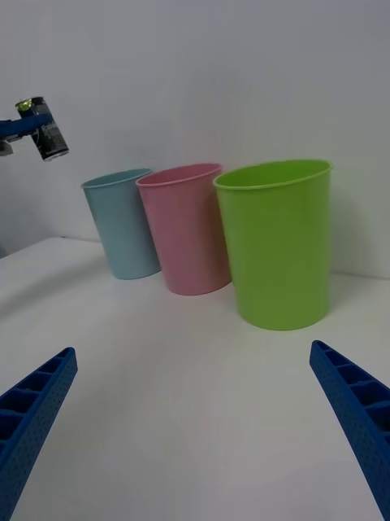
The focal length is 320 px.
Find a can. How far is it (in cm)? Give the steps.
Pixel: (49, 142)
Opposite edges: (31, 133), (54, 122)
Apparent span = sqrt((54 - 31)^2 + (133 - 122)^2) = 25 px
Physical span ≈ 4.3 cm
Distance = focal length * physical span / apparent span = 320 * 4.3 / 25 = 55.0 cm
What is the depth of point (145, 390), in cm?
42.5
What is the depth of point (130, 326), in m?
0.561
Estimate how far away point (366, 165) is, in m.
0.458
